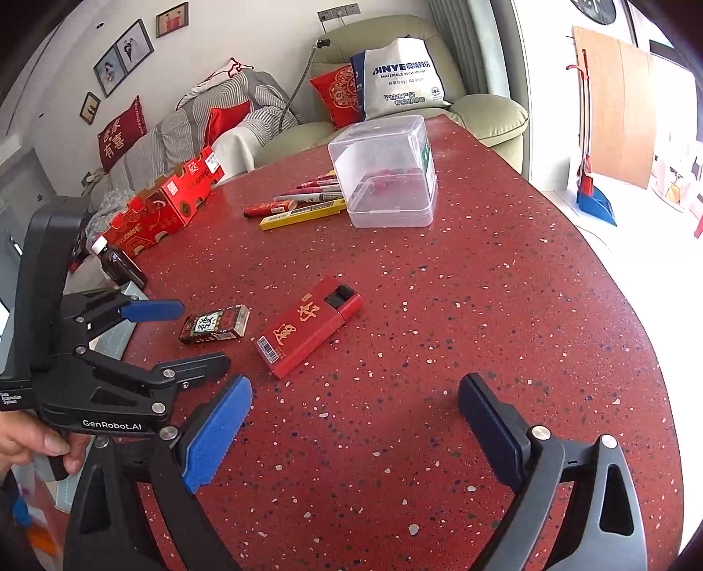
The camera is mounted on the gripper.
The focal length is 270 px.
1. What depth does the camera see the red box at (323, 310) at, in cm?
Somewhere near 15.8 cm.
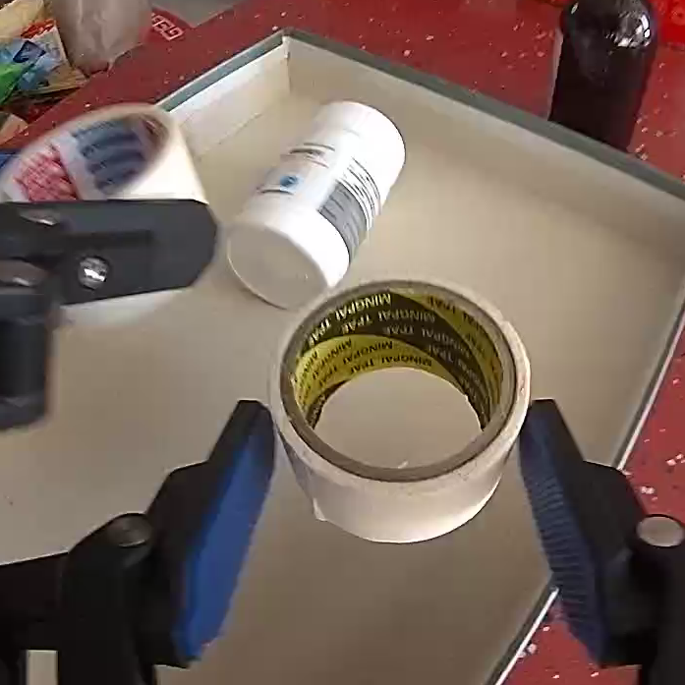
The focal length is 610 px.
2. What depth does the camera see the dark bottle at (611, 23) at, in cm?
Somewhere near 20.6 cm.
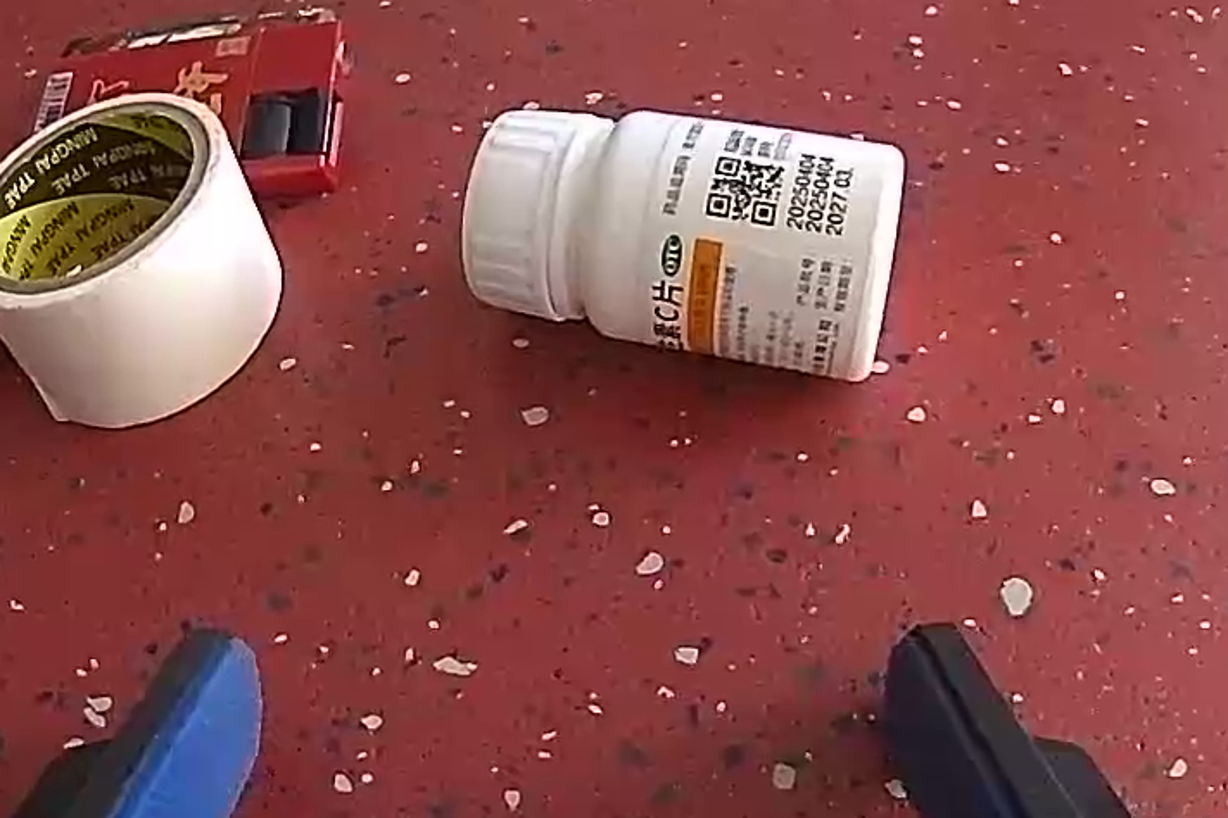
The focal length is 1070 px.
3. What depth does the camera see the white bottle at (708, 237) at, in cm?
Somewhere near 13.1 cm.
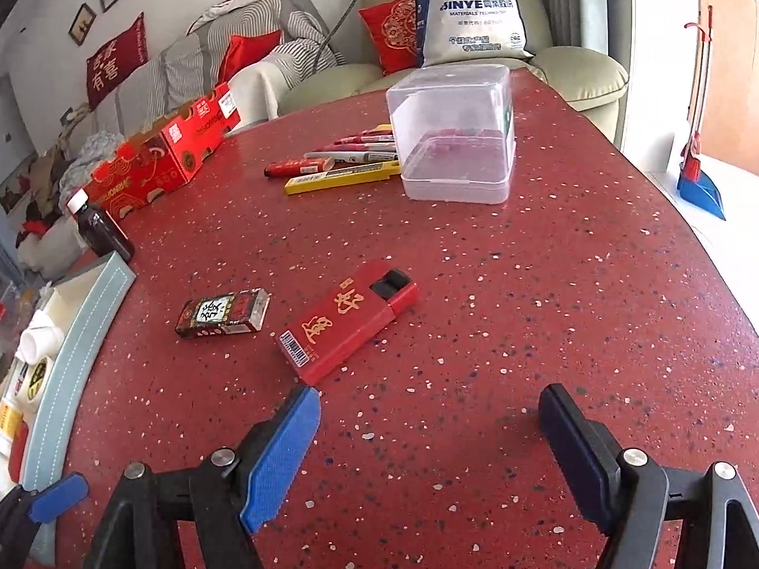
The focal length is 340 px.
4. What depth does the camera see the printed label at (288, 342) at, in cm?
Somewhere near 14.6 cm.
